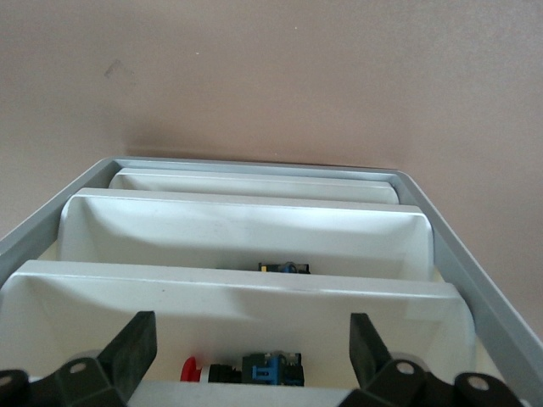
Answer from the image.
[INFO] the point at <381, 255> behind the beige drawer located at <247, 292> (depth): 69 millimetres
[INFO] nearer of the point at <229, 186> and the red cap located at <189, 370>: The red cap located at <189, 370>
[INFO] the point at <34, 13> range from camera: 258 millimetres
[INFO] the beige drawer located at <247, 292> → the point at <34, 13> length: 276 millimetres
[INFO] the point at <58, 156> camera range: 321 millimetres
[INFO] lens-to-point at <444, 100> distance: 275 millimetres
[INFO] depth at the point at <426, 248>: 222 millimetres
